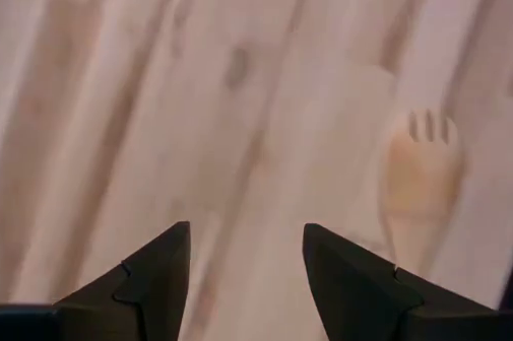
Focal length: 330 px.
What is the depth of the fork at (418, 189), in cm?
25.3
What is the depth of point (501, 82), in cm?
25.0
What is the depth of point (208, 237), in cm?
24.9
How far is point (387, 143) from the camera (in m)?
0.249
